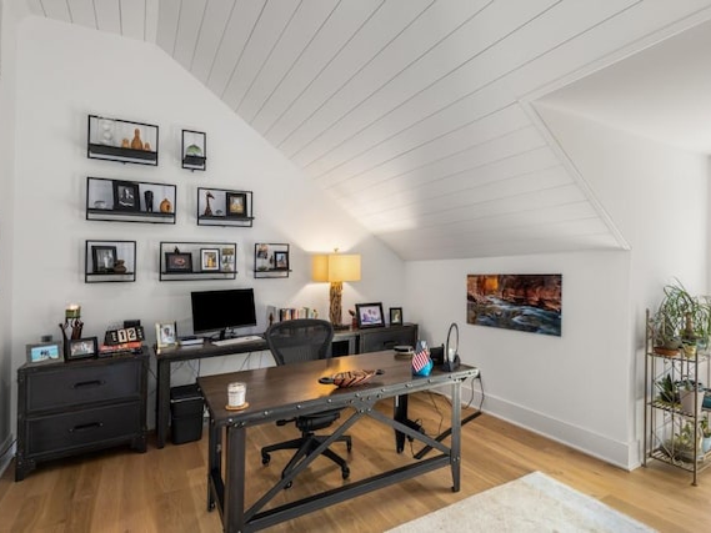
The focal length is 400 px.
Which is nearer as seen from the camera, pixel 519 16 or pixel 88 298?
pixel 519 16

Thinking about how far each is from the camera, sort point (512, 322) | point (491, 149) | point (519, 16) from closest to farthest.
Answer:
point (519, 16)
point (491, 149)
point (512, 322)

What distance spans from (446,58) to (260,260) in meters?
2.53

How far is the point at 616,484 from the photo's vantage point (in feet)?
8.12

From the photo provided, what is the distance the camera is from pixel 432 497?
2.36m

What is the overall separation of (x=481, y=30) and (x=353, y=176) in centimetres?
197

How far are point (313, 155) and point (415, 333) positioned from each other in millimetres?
2188

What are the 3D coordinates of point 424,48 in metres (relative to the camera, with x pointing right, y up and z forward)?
(0.35, 1.10, 2.04)

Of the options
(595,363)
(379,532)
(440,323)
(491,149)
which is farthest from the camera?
(440,323)

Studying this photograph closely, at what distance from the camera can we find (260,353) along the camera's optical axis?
3.93 metres

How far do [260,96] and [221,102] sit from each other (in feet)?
2.12

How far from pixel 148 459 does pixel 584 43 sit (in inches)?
139

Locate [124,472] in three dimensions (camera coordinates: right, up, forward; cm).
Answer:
(-152, -136, 270)

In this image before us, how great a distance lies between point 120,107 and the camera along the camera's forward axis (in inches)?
132

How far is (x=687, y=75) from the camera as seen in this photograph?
1873 millimetres

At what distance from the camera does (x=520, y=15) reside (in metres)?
1.65

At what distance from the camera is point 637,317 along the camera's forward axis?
277 cm

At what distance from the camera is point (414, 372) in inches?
91.3

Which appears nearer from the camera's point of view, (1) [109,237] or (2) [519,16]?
(2) [519,16]

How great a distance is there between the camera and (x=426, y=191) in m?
3.22

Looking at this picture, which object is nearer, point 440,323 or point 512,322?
point 512,322

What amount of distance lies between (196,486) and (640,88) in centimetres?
333

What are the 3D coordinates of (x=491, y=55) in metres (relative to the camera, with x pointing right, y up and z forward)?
(0.64, 1.00, 1.90)
